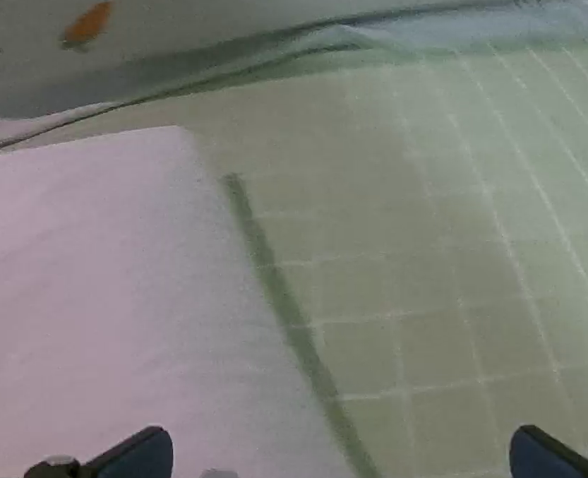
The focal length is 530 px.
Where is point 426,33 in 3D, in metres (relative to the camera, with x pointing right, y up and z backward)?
(0.118, 0.193, -0.451)

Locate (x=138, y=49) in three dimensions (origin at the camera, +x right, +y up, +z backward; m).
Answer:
(-0.150, 0.182, -0.464)

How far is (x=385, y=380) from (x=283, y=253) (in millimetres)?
98

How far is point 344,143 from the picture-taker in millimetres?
355

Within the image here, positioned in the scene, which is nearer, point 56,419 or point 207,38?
point 56,419

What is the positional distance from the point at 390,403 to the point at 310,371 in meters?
0.04

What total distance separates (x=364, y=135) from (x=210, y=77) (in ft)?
0.62

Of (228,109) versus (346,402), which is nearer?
(346,402)

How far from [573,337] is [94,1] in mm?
454

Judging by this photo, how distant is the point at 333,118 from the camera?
38.2 centimetres

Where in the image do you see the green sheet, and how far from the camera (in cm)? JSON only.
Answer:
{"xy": [547, 270], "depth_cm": 24.8}

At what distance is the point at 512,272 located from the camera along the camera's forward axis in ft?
0.82

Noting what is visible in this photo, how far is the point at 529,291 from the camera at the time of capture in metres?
0.24

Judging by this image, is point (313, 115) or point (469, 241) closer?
point (469, 241)

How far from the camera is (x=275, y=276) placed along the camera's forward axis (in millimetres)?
281

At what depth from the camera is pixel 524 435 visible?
103 mm

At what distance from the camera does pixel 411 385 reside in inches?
8.62

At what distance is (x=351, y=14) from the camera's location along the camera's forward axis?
44.9 centimetres
